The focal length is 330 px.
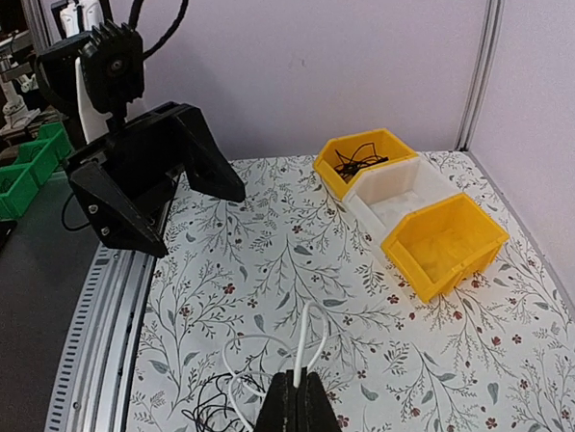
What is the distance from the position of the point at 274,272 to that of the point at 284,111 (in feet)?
1.327

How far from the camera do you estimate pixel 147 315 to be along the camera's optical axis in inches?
17.88

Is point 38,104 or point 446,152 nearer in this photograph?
point 446,152

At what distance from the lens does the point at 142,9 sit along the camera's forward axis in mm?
545

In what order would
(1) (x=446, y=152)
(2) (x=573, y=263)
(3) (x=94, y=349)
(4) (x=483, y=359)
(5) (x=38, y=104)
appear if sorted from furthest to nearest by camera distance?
(5) (x=38, y=104) → (1) (x=446, y=152) → (2) (x=573, y=263) → (3) (x=94, y=349) → (4) (x=483, y=359)

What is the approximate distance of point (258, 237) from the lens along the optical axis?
1.853 ft

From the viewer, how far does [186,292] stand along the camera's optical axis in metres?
0.485

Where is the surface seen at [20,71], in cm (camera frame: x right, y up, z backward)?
(-72.2, 38.8, -62.4)

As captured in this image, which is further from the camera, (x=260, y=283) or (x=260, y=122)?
(x=260, y=122)

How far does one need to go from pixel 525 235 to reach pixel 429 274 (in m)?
0.260

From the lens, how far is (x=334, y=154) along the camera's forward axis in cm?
65.8

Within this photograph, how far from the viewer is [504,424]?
0.302 m

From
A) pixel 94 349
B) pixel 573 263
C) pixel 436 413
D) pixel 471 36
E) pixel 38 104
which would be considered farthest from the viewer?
pixel 38 104

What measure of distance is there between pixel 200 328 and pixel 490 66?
0.816 metres

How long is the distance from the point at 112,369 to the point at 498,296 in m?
0.601

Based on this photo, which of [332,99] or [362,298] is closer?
[362,298]

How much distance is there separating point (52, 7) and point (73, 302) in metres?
0.473

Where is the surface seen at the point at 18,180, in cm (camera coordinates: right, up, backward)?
(-65.5, 8.6, -61.2)

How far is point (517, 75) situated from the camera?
538 millimetres

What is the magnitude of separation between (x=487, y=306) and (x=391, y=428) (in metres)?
0.249

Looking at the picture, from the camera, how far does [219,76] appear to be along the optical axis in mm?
670

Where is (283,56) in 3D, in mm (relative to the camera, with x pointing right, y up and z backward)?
(-9, 341, -648)

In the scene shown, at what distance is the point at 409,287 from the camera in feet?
1.558
